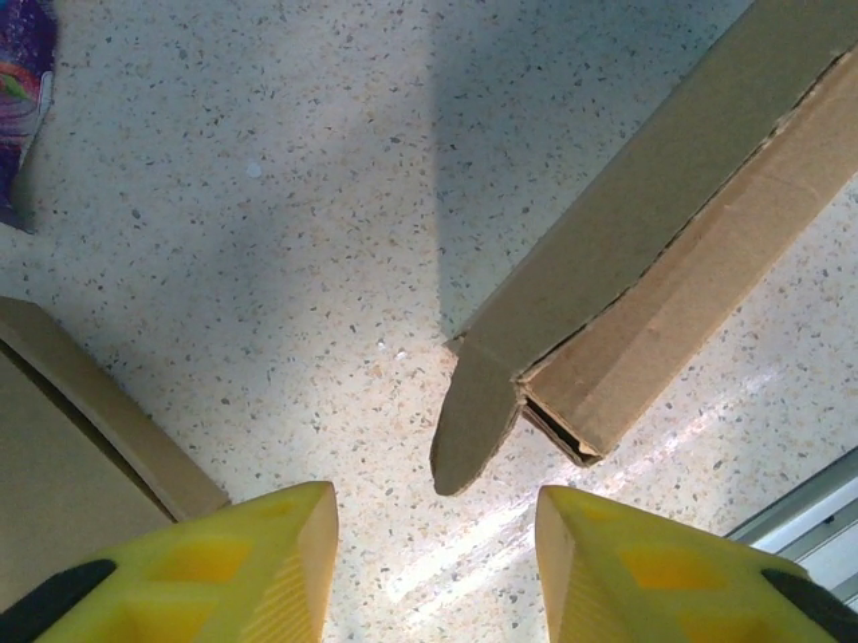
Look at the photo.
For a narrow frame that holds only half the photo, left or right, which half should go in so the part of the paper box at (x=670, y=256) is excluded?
Left
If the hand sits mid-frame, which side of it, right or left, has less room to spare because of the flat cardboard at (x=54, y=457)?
Left
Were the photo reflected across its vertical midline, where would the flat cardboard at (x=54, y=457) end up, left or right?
Right
